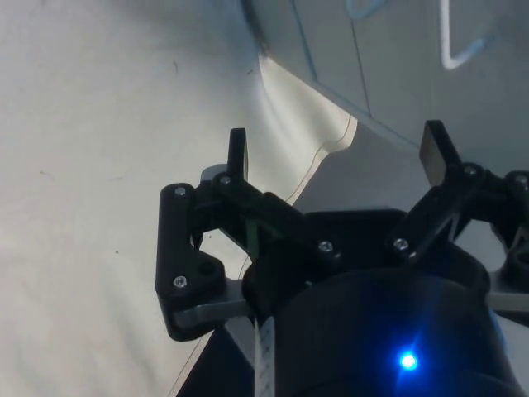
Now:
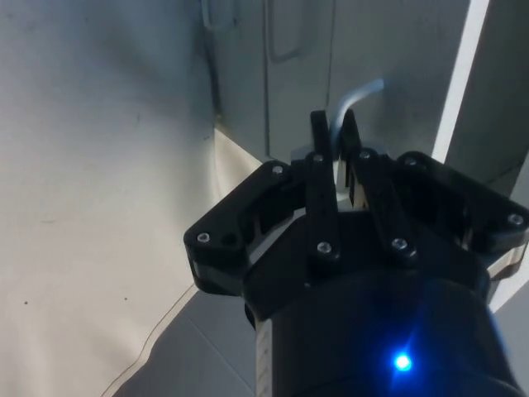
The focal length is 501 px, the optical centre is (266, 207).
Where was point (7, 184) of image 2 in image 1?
[67, 152]
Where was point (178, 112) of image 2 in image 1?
[214, 50]
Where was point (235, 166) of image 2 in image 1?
[294, 90]
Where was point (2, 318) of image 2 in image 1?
[99, 266]
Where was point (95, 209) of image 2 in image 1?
[156, 161]
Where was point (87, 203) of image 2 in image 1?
[146, 156]
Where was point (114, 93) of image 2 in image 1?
[143, 46]
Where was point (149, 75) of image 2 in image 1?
[173, 20]
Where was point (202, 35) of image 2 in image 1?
out of view
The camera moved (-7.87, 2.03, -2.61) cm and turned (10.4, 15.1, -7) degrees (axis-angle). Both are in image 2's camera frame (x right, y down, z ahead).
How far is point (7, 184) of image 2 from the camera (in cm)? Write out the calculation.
Same point in image 1: (67, 152)
Lens distortion: small
With the camera's turn undone = (67, 152) rotated by (-10.4, -15.1, 7) degrees = (-101, 206)
Shift in x = -101 - 7 = -108 px
Pixels from centre = -101 - 266 = -367 px
Depth = (focal length · move right - pixels from centre · move ahead) / shift = (501 · (-7.87) - (-367) · (-2.61)) / (-108) = (-3942.87 - 957.87) / (-108) = -4900.74 / (-108) = 45.4 cm
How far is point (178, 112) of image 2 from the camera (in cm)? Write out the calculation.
Same point in image 1: (214, 50)
Lens distortion: small
With the camera's turn undone = (214, 50) rotated by (-10.4, -15.1, 7) degrees = (94, 126)
Shift in x = 94 - 178 = -84 px
Pixels from centre = 94 - 266 = -172 px
Depth = (focal length · move right - pixels from centre · move ahead) / shift = (501 · (-7.87) - (-172) · (-2.61)) / (-84) = (-3942.87 - 448.92) / (-84) = -4391.79 / (-84) = 52.3 cm
